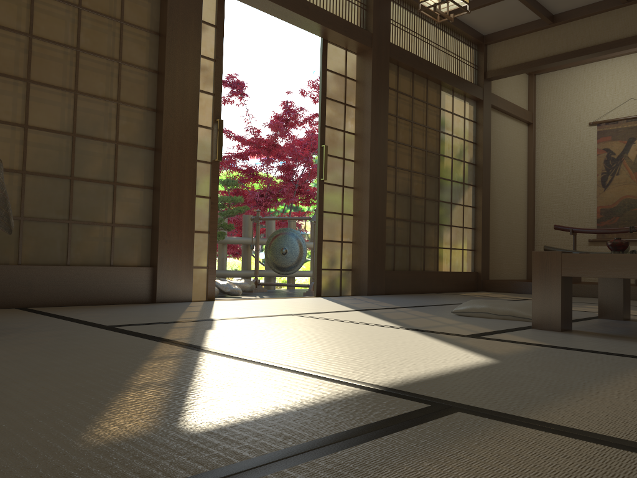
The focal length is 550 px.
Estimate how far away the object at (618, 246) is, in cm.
266.1
